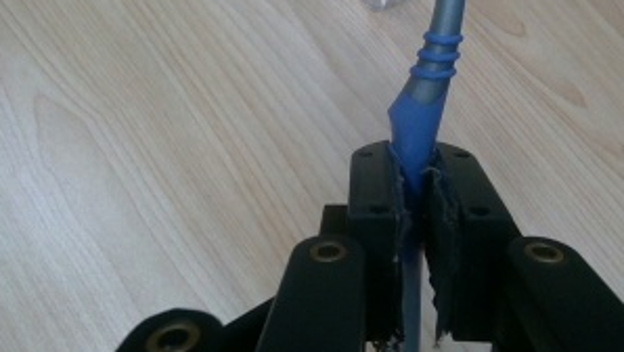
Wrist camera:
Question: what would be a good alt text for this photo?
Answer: a black robot gripper holds a slim blue and grey object above a pale wood-look surface.

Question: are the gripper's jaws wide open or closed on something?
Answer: closed on something

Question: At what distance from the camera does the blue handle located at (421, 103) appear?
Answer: 9.0 centimeters

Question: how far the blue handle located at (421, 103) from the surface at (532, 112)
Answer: 16.6 centimeters

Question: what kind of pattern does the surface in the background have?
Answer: it has a light wood grain with streaks running diagonally.

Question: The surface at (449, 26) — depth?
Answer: 8.6 centimeters

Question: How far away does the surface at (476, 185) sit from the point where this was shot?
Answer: 8.3 centimeters

